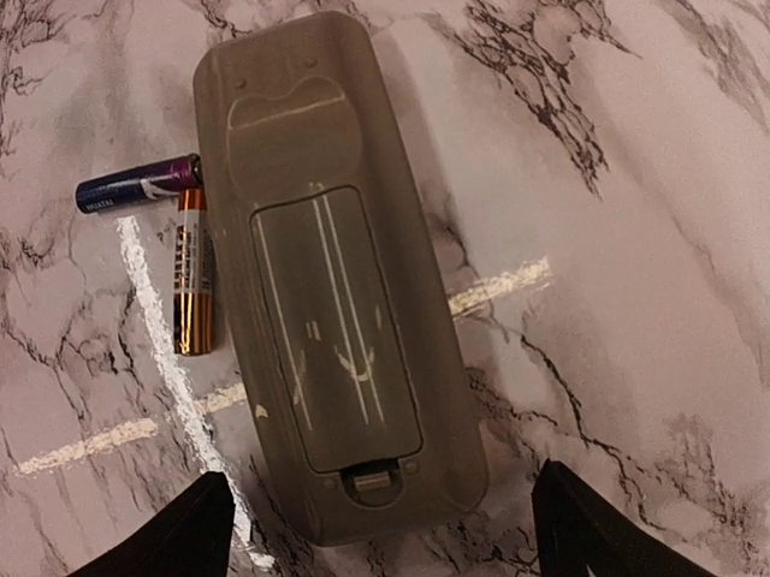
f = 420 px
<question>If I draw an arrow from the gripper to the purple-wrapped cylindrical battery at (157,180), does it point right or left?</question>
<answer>Left.</answer>
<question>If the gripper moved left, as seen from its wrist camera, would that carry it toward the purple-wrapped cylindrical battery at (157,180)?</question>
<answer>Yes.</answer>
